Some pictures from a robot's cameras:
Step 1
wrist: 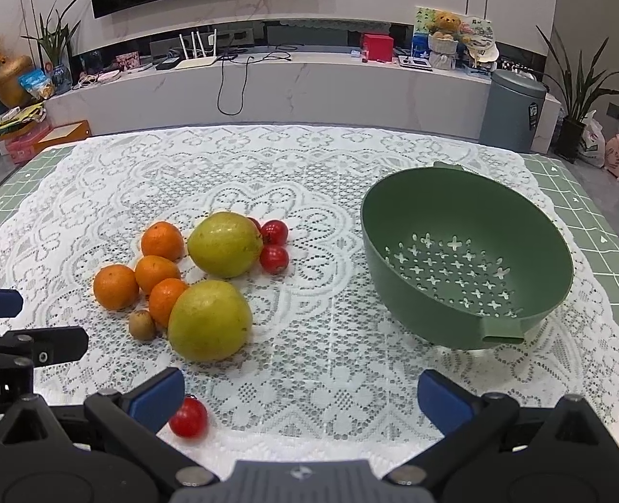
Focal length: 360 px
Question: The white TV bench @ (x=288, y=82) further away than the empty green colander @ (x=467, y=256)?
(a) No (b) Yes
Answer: b

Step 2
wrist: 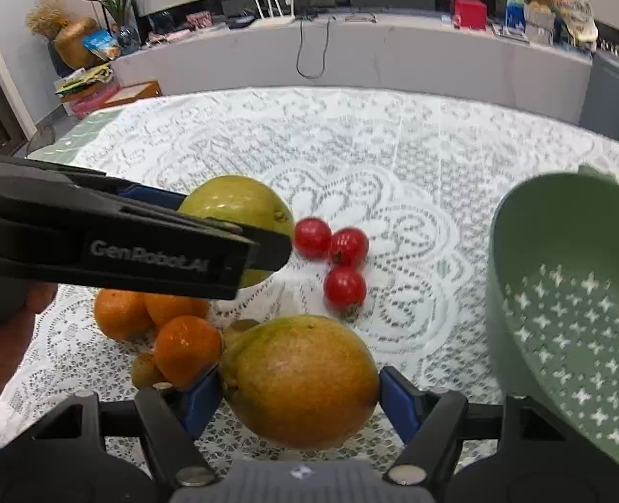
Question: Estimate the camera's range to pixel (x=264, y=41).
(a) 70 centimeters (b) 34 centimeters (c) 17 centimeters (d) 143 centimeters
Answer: d

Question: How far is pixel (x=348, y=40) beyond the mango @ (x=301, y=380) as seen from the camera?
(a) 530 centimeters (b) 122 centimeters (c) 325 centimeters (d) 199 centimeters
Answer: b

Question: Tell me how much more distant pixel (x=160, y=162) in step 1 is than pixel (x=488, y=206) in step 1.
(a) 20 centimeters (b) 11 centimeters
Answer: a

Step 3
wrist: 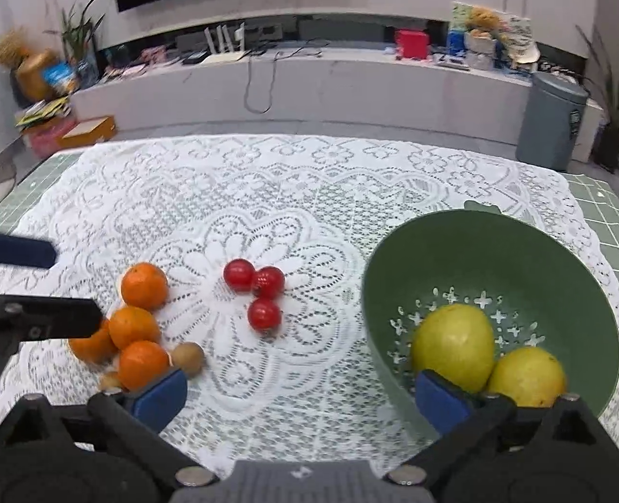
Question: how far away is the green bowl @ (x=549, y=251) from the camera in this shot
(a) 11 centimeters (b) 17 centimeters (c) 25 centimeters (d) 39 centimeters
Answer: c

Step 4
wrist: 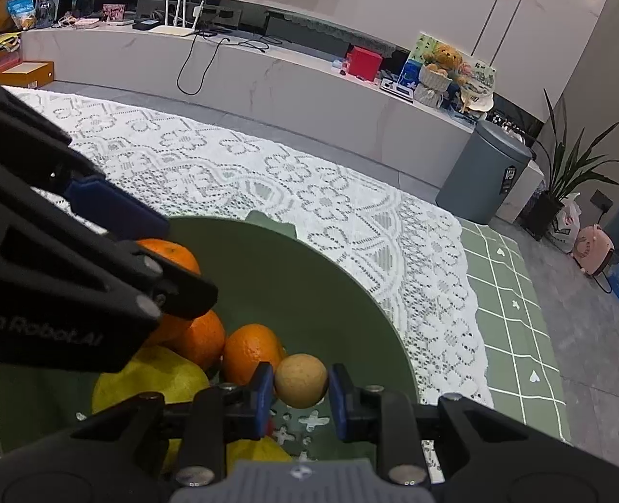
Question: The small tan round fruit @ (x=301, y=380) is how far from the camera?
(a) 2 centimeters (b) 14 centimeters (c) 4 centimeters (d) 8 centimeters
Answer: b

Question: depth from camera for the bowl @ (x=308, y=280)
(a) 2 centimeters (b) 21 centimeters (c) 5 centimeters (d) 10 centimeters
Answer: b

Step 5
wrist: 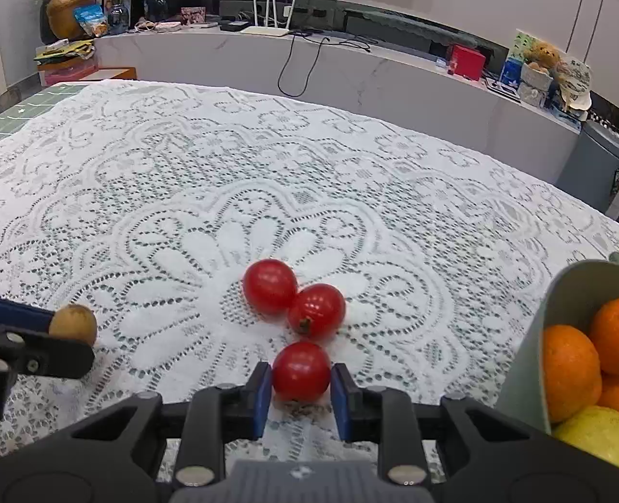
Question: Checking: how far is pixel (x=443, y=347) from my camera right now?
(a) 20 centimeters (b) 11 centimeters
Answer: a

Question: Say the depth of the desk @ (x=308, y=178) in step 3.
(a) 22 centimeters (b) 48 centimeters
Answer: b

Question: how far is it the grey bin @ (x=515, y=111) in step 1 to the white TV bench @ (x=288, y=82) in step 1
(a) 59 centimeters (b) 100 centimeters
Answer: b

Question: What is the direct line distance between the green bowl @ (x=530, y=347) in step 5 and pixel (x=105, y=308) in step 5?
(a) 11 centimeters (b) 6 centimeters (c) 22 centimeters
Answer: c

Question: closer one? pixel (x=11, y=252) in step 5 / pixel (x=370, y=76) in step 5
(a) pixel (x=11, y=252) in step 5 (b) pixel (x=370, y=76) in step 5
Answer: a

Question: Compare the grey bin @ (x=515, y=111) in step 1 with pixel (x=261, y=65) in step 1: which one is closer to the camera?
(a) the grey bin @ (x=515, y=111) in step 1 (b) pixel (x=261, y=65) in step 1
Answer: a

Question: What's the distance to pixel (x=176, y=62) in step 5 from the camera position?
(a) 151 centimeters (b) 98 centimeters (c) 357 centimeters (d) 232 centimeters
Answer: a

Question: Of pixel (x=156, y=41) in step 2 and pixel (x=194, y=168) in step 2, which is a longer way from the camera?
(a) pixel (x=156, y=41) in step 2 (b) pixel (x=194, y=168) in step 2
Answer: a

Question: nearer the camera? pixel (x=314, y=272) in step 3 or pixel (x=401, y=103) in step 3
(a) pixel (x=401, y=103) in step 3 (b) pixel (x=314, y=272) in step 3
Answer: b

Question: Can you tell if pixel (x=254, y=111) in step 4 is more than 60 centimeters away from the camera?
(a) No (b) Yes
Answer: b

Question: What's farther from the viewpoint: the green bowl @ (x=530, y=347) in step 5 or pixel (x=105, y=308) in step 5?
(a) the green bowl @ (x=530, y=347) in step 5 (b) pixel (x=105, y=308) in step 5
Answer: b

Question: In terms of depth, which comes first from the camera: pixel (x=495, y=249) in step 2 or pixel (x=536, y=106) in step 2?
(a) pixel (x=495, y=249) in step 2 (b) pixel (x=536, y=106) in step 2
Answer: a

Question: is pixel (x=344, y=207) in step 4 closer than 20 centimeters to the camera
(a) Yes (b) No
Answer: b

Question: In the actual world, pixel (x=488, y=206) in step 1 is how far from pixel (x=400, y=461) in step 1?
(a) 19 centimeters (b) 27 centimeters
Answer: b

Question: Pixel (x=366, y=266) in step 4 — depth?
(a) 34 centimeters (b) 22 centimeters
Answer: a

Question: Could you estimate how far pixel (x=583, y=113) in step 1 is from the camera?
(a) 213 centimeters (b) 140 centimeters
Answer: b

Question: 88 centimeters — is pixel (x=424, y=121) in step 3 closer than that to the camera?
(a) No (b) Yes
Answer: a

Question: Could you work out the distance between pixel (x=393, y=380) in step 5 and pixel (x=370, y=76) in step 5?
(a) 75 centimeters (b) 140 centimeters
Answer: b

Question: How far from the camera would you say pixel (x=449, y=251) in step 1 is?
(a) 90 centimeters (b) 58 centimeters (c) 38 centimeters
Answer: c

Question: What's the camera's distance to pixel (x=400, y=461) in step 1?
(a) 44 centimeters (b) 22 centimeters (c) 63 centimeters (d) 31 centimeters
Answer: b

